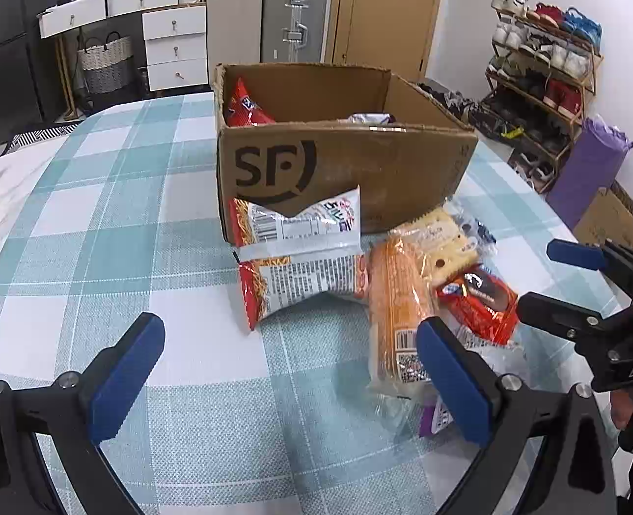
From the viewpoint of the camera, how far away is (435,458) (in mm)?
177

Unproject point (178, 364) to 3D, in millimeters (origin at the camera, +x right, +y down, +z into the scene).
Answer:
(-104, 85, 206)

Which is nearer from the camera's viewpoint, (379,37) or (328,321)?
(328,321)

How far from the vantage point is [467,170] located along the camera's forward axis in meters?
0.376

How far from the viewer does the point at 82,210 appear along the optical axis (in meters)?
0.293

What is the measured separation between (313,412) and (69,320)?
0.226 m

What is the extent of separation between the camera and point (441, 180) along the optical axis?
10.40 inches

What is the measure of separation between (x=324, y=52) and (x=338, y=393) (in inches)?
112.79

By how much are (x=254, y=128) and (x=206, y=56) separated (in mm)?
1981

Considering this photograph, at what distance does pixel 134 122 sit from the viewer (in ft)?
1.499

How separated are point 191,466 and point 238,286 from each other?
0.159m

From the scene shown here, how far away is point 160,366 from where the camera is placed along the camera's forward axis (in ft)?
0.661

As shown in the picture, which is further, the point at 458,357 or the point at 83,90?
the point at 83,90

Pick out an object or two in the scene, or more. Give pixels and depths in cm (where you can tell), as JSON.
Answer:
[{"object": "red bag", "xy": [245, 110]}, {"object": "brown cardboard box", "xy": [348, 162], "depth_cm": 22.3}, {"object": "orange bread pack", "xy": [397, 314]}, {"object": "red-and-white chips bag", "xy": [299, 260], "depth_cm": 21.6}, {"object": "silver bag", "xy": [368, 119]}, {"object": "shoe rack", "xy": [544, 54]}]

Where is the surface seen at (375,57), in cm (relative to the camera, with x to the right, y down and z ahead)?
(62.6, -194.2, 247.1)

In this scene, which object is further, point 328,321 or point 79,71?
point 79,71

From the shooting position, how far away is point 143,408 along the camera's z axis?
17.6 centimetres

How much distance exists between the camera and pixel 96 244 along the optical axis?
0.865 feet
